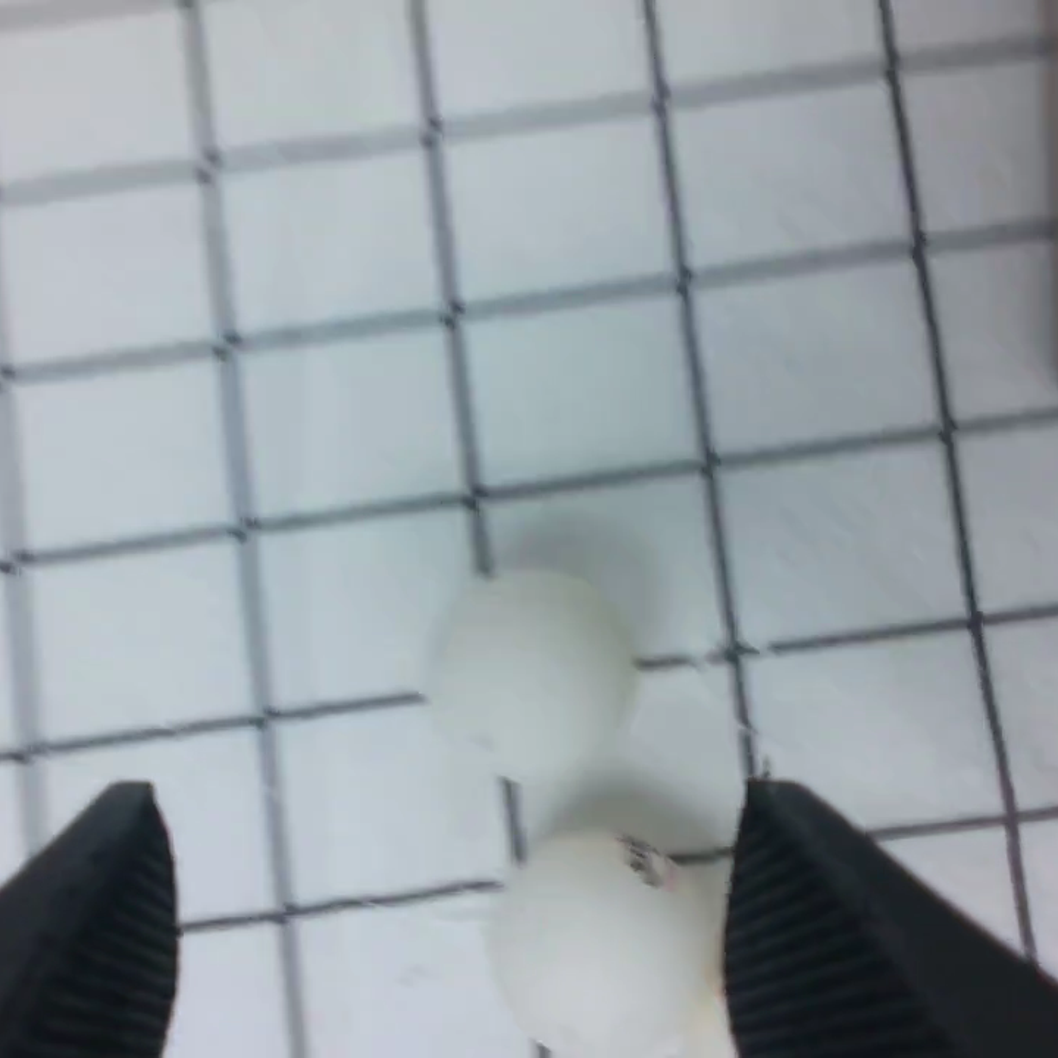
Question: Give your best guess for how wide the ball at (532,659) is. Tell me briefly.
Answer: To grasp the ball at (532,659), the gripper must open about 4 centimeters.

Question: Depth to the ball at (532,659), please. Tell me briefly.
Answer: The z-distance from the camera to the ball at (532,659) is 24 centimeters.

